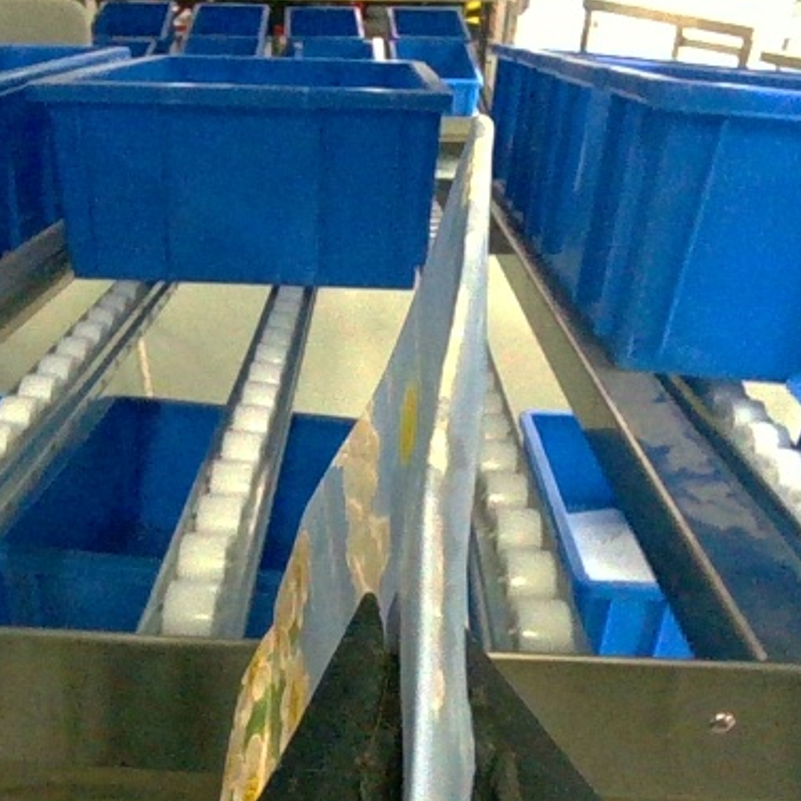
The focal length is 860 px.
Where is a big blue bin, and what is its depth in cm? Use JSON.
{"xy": [321, 145], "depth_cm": 69.3}
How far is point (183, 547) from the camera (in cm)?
42.1
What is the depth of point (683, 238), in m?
0.495
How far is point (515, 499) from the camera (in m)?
0.448
